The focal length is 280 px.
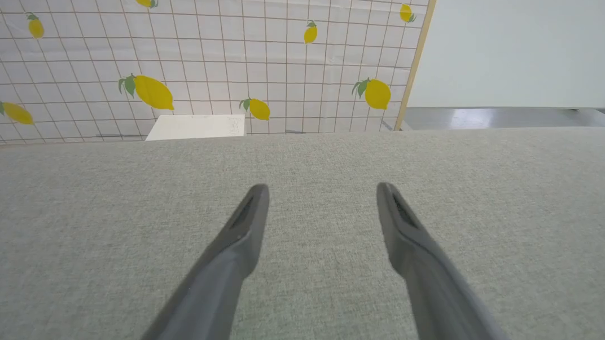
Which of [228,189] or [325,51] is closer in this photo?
[228,189]

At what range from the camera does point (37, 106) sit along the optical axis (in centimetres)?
68.7

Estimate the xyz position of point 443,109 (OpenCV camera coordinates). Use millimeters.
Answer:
(563, -244, 1092)

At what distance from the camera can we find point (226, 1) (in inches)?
24.06

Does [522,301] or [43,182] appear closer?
[522,301]

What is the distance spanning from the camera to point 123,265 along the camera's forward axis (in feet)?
0.492

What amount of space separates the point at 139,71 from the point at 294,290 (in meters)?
0.723

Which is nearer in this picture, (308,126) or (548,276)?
(548,276)

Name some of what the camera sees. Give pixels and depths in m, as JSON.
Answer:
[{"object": "lemon-patterned gridded wall", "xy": [206, 48], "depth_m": 0.663}, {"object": "white box", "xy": [197, 127], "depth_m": 0.714}]

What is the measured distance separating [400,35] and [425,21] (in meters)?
0.067

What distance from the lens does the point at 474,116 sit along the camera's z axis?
3.718ft

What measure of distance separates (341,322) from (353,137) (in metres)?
0.188

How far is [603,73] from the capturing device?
3.596 ft

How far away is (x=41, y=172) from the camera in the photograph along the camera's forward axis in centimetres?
22.0

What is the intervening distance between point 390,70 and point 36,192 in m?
0.763

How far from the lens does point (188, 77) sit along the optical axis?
27.52 inches

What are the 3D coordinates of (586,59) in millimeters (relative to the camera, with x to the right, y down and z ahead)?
(1154, -453, 1043)

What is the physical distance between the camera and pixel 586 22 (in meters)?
0.944
